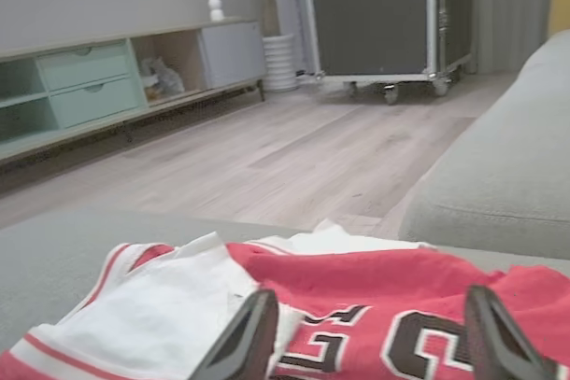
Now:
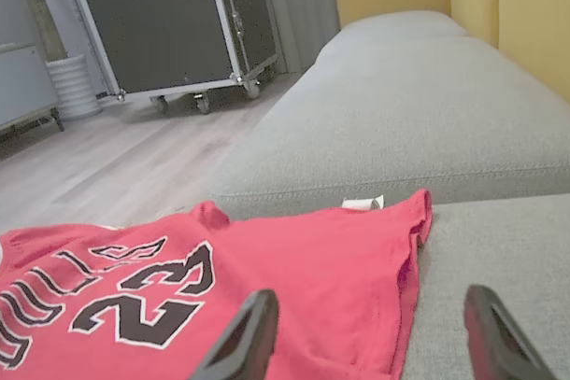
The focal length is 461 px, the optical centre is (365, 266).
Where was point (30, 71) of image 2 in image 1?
[248, 43]
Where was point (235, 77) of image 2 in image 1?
[428, 73]
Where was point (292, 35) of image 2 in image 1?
[492, 36]
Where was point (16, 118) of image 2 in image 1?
[229, 84]
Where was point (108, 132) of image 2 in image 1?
[302, 108]
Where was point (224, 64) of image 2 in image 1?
[420, 59]
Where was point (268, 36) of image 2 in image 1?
[467, 35]
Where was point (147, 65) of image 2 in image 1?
[350, 51]
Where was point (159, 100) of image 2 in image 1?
[351, 85]
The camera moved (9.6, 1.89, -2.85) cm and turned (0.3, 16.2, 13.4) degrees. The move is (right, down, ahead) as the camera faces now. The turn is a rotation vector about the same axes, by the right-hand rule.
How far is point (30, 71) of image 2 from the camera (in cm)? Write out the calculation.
Same point in image 1: (248, 43)
Lens distortion: too large to triangulate
Depth by eye ≈ 244.1 cm
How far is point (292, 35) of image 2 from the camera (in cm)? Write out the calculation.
Same point in image 1: (492, 36)
Lens distortion: small
Without the rotation = (492, 36) rotated by (-0.3, -16.2, -13.4) degrees = (305, 36)
Disparity in x = 305 - 292 = 13 px
Pixels from centre = 305 - 365 = -60 px
Depth = (focal length * move right - pixels from centre * move ahead) / disparity = (461 * 9.6 - (-60) * (-2.85)) / 13 = (4425.6 - 171) / 13 = 4254.6 / 13 = 327.3 cm
